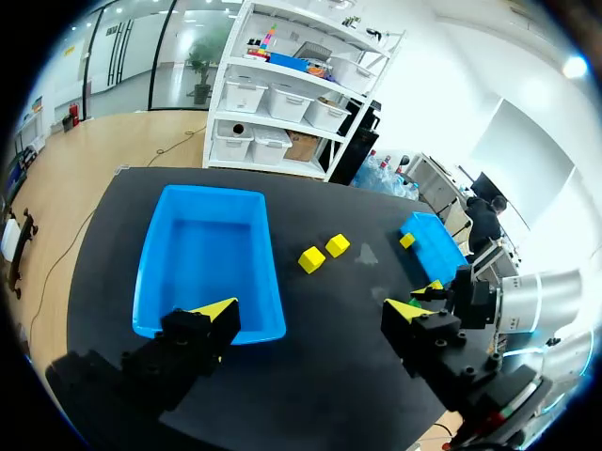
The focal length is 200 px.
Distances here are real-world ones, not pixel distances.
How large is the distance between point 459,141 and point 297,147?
252.8 cm

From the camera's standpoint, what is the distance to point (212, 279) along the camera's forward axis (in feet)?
0.849

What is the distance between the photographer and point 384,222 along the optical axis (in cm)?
55.8

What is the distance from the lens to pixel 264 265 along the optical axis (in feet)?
0.824

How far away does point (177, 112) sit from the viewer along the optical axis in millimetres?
2010

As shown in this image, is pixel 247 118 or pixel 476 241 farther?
pixel 476 241

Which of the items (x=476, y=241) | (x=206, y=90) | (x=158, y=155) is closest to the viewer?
(x=158, y=155)

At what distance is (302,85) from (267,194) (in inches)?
63.14

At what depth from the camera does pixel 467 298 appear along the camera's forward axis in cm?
23.1

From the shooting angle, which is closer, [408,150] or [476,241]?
[476,241]

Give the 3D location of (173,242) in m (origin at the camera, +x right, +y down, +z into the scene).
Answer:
(-0.221, 0.021, 0.265)

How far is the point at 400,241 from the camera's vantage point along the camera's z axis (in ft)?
1.705

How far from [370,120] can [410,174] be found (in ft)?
4.348

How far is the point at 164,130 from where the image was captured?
64.58 inches

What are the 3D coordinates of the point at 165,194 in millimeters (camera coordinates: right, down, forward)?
(-218, -53, 237)

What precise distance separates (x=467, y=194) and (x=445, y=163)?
98.0 cm

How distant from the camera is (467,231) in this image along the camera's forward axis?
143.7 centimetres

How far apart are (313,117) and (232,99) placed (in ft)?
2.143

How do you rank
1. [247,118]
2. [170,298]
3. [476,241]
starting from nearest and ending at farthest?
1. [170,298]
2. [247,118]
3. [476,241]

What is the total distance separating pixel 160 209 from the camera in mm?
218

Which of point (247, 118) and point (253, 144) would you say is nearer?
point (247, 118)

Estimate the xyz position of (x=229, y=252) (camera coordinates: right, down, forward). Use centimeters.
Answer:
(-13.0, 3.6, 30.1)

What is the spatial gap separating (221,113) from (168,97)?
80.10 inches
